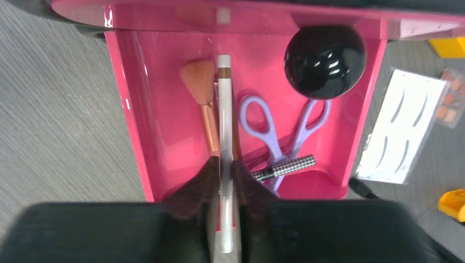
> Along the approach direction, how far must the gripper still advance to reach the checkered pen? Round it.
1 inch
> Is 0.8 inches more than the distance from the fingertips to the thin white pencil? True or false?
False
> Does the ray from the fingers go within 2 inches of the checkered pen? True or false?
False
